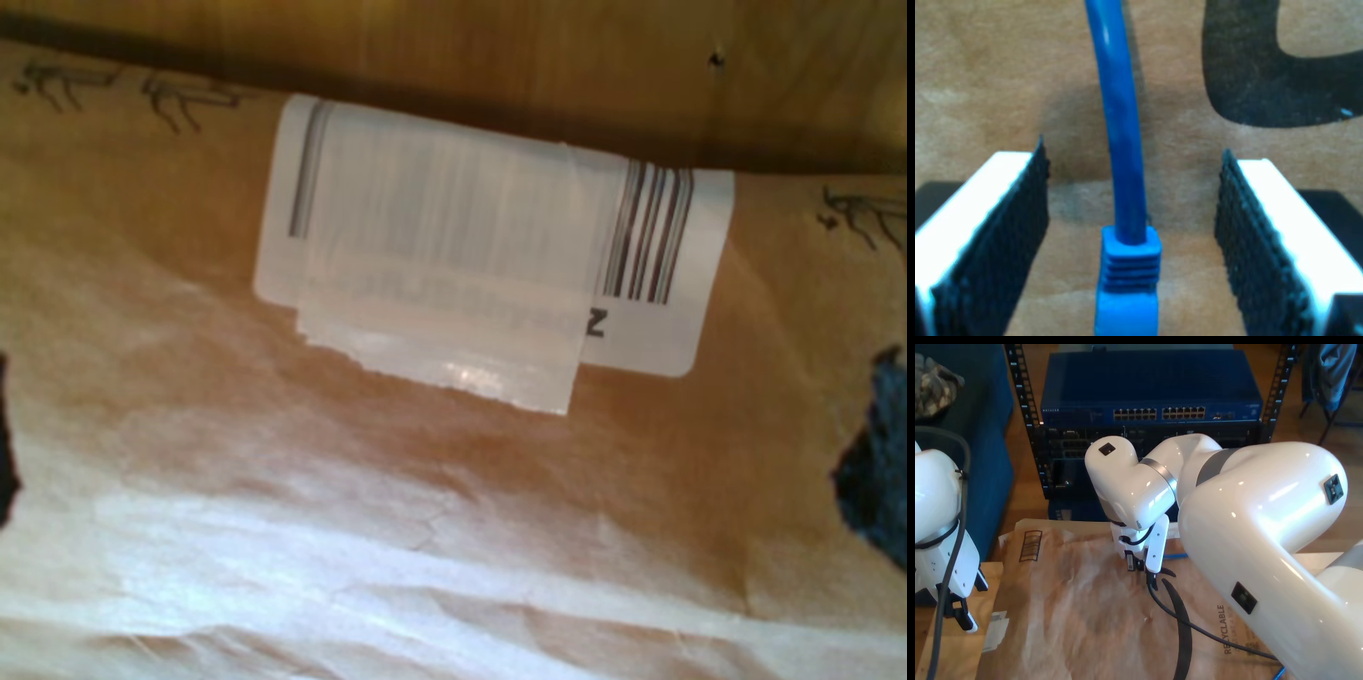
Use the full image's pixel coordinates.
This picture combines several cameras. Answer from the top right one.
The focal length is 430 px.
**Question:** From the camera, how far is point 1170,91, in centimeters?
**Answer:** 11.0

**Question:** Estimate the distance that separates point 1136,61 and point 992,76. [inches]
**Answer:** 1.4

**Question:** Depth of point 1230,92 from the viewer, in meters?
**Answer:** 0.110

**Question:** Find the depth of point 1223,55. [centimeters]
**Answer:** 10.7

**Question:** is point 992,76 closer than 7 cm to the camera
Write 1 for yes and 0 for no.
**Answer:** 0

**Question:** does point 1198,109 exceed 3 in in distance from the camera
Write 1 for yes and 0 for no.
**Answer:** 1

